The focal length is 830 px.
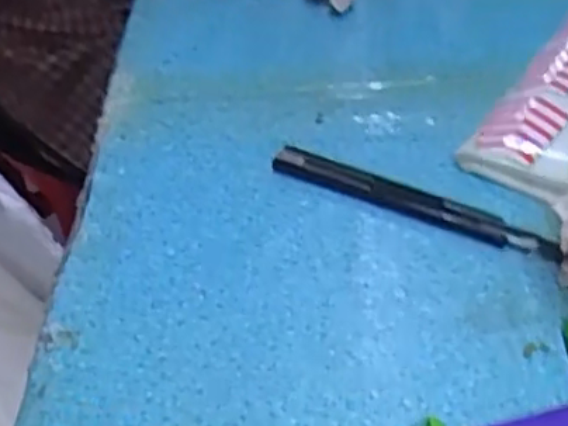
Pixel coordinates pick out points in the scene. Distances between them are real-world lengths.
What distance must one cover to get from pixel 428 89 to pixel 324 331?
0.180 meters

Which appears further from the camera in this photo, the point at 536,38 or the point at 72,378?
the point at 536,38

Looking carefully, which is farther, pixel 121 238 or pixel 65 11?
pixel 65 11

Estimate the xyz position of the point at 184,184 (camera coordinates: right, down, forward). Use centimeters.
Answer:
(-5.0, -1.4, 42.1)

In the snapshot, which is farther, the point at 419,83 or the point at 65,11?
the point at 65,11

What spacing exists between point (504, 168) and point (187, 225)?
158 mm

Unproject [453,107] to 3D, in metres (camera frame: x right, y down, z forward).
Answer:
(0.093, -0.058, 0.455)

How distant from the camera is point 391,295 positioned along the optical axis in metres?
0.369

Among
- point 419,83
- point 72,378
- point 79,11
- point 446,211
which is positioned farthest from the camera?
point 79,11

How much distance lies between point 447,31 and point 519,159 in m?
0.127

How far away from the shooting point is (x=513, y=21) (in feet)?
1.634

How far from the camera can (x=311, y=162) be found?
1.388ft

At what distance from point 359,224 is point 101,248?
12.2 centimetres

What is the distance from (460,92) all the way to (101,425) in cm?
26.5

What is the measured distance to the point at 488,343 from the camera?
1.136ft

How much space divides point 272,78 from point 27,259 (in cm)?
32.7

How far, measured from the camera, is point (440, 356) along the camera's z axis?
34.3cm

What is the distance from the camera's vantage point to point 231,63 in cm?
48.9

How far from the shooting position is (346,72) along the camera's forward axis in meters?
0.481

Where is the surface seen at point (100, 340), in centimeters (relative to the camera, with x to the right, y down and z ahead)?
(-7.8, 5.4, 35.7)

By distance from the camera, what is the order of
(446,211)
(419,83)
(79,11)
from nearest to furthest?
(446,211), (419,83), (79,11)

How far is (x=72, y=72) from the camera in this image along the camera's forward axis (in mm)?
681

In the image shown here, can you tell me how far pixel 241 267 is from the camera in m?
0.383
